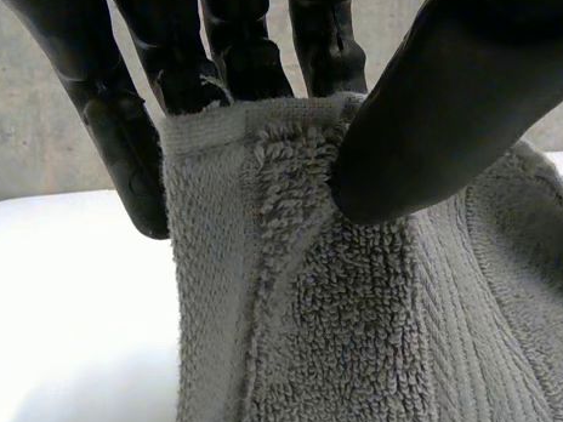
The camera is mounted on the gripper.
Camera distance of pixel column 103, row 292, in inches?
14.8in.

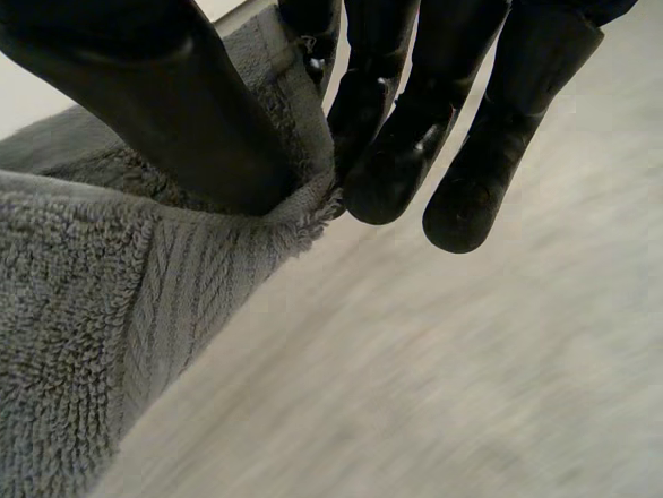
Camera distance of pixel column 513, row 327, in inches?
22.9in.

